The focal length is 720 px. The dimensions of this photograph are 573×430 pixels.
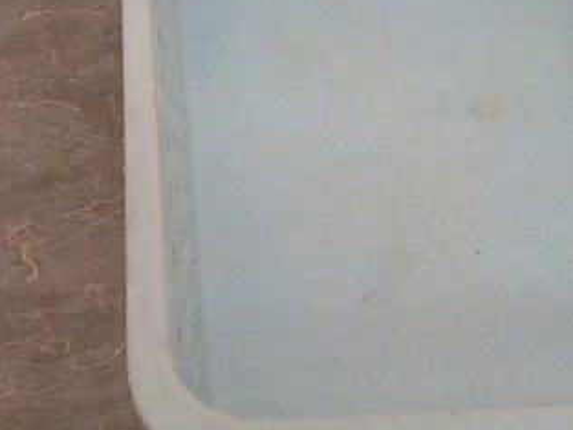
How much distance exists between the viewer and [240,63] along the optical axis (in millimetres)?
257

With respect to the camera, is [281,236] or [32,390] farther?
[281,236]

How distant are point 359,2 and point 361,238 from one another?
11.5 cm

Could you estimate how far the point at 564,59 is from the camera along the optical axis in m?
0.263

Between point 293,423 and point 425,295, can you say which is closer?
point 293,423

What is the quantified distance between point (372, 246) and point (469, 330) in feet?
0.113

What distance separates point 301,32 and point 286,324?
12.6cm

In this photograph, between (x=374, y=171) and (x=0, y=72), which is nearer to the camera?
(x=374, y=171)

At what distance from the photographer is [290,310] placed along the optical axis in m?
0.190

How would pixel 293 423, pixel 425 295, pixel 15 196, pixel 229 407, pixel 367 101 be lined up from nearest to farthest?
pixel 293 423 → pixel 229 407 → pixel 425 295 → pixel 15 196 → pixel 367 101

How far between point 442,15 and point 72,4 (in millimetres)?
141

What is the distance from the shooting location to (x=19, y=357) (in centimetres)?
17.9

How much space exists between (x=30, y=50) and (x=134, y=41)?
155mm

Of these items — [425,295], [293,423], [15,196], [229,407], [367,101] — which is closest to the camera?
[293,423]

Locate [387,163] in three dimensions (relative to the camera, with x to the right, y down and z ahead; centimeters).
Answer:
(2.9, -1.5, 22.7)

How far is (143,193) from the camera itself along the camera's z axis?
4.17 inches

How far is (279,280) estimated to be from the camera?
7.72 inches

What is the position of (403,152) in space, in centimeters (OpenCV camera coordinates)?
(3.5, -1.9, 23.1)

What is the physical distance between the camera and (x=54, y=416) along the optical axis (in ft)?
0.553

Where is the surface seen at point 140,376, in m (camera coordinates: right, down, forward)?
(-0.018, 0.020, 0.085)

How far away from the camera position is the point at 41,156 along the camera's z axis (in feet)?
0.749

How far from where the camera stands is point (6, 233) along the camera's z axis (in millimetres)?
206
